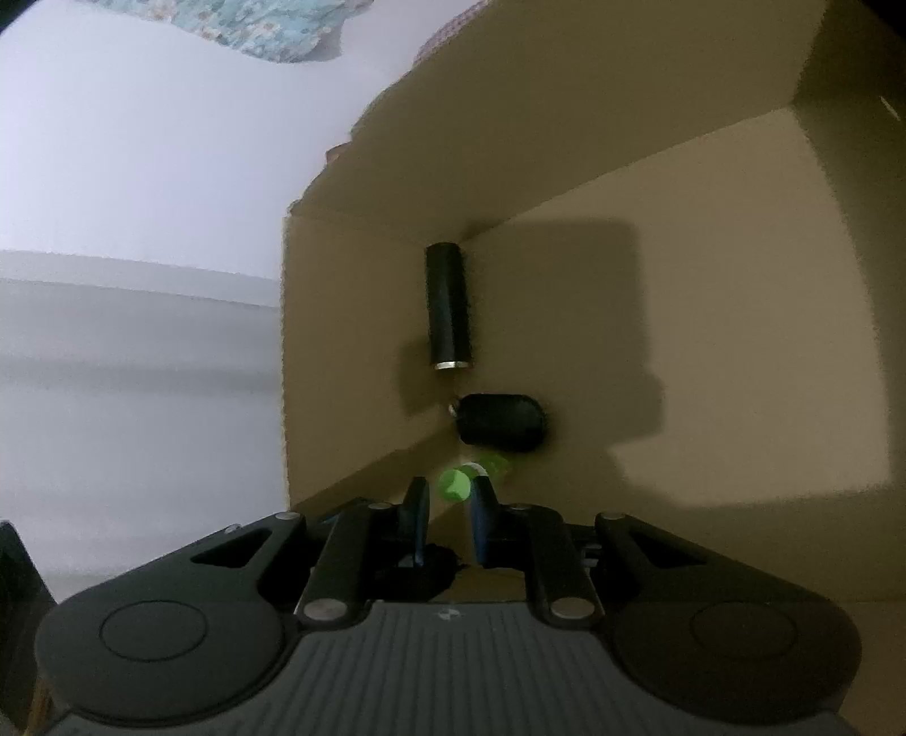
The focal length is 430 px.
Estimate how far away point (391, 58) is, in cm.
75.2
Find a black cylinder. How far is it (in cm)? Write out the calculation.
Location: (445, 277)
Edges: (427, 307), (467, 304)
Size in the image = sqrt((467 - 427)^2 + (307 - 304)^2) = 40 px
Real size: about 2.3 cm
Depth = focal length * real size / size in the image = 430 * 2.3 / 40 = 24.7 cm
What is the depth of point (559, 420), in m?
0.200
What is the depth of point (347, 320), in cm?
21.6
